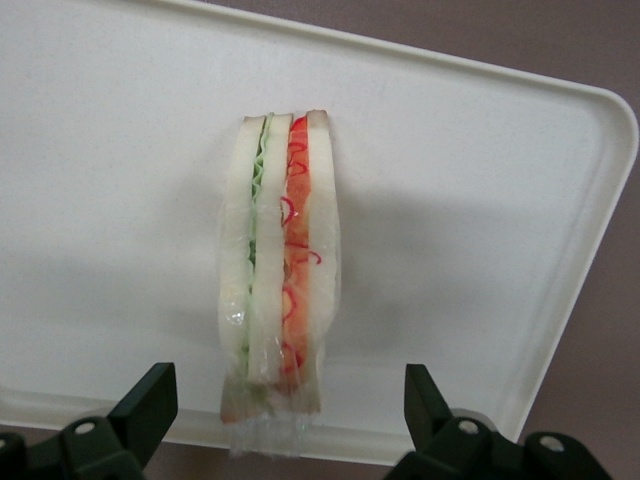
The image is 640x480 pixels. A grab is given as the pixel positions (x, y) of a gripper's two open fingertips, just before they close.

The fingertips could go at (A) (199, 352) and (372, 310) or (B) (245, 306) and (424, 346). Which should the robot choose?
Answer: A

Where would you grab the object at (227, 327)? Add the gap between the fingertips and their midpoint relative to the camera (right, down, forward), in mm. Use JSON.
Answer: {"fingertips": [[203, 335], [365, 310]], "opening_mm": 71, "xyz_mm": [-17, 34, 166]}

